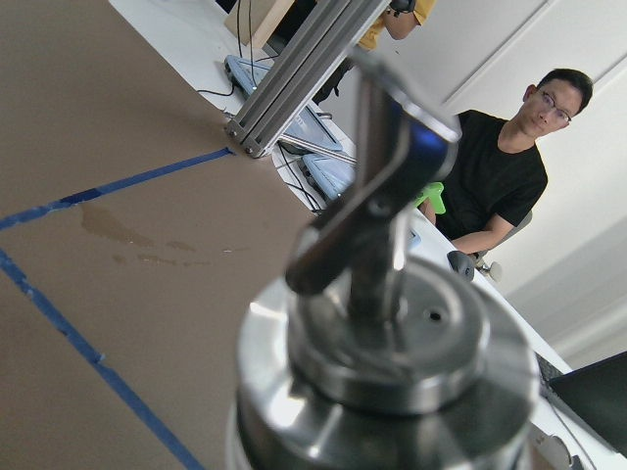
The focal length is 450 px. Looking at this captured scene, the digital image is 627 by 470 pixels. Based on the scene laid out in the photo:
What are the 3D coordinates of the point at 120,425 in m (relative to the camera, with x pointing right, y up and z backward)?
(-0.131, -0.130, -0.305)

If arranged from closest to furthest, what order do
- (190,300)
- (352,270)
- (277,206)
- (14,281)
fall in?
(352,270)
(14,281)
(190,300)
(277,206)

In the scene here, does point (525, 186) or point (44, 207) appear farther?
point (525, 186)

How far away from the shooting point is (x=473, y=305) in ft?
0.448

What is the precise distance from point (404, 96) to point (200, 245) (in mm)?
390

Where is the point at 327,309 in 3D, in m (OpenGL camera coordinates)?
(0.004, -0.023, -0.137)

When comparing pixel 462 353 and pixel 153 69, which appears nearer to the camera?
pixel 462 353

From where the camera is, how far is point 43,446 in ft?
0.880

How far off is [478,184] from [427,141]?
1.802 meters

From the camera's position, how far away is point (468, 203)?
1816 millimetres

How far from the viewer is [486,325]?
132 millimetres

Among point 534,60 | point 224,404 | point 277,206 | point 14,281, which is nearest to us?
point 14,281

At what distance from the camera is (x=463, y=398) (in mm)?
119

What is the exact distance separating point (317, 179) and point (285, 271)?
81.1 centimetres

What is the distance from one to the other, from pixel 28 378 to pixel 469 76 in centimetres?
236.5

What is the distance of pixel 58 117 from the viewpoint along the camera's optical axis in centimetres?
45.2

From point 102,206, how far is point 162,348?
0.487 ft

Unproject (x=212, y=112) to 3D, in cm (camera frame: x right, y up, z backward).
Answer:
(-15.1, 17.9, -66.6)

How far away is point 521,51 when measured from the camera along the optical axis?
215.1 centimetres

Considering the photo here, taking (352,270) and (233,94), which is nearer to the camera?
(352,270)

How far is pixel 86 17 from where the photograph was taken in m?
0.613

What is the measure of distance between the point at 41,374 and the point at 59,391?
16 millimetres

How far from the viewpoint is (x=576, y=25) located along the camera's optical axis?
2.047 meters
